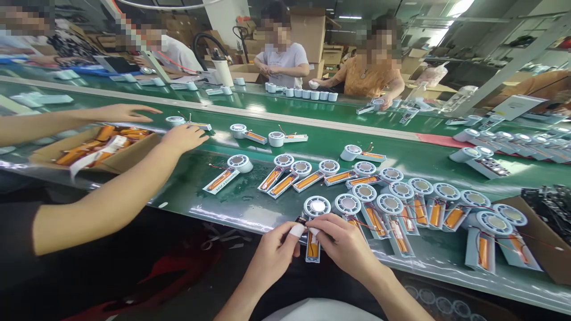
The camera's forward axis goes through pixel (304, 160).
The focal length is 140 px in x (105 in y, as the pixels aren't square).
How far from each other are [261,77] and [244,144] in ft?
4.272

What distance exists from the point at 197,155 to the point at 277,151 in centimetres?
28.3

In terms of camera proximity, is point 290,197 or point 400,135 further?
point 400,135

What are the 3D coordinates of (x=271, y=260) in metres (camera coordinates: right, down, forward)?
(-0.049, 0.198, 0.211)

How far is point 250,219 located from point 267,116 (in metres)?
0.615

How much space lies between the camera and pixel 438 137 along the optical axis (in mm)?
661

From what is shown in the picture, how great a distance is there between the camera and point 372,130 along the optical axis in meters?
0.655

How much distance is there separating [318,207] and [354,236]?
0.332 feet

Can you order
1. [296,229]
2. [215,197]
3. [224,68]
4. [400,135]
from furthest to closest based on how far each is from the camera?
[224,68], [400,135], [215,197], [296,229]

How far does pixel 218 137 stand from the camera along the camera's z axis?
157.7cm

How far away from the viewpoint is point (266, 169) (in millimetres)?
458

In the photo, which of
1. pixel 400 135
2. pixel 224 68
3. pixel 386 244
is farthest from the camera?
pixel 224 68

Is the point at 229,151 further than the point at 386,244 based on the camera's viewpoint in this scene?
Yes

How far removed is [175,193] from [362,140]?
69.3cm

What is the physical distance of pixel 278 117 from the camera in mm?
702

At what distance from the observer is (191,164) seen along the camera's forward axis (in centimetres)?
47.0

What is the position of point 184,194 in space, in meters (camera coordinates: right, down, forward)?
(-0.326, 0.123, 0.383)

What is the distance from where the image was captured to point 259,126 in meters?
0.692

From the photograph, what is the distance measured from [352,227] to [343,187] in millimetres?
194

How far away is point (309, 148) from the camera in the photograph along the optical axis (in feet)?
1.867

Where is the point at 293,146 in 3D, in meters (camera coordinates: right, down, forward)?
(-0.044, -0.074, 0.582)

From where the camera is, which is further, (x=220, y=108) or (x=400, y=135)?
(x=220, y=108)

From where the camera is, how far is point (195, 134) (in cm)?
47.6
